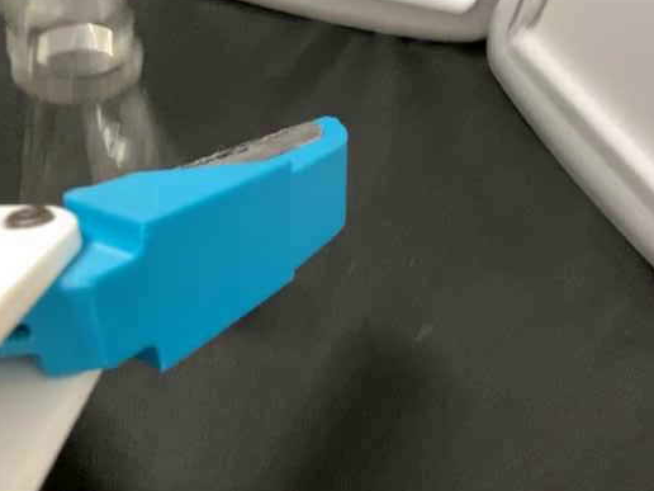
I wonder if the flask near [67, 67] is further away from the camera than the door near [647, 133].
Nope

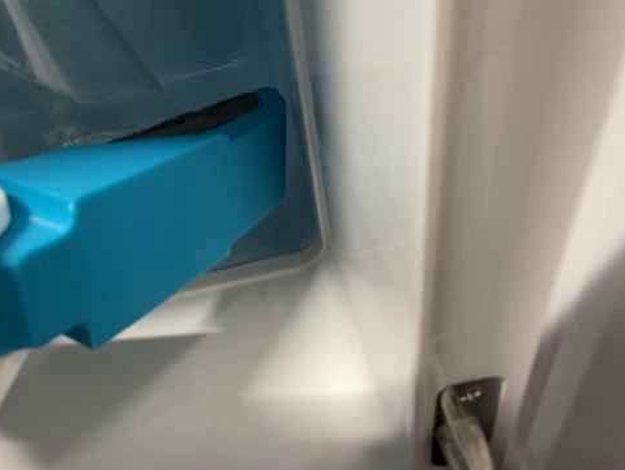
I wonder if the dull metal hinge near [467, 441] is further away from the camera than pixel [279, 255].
Nope

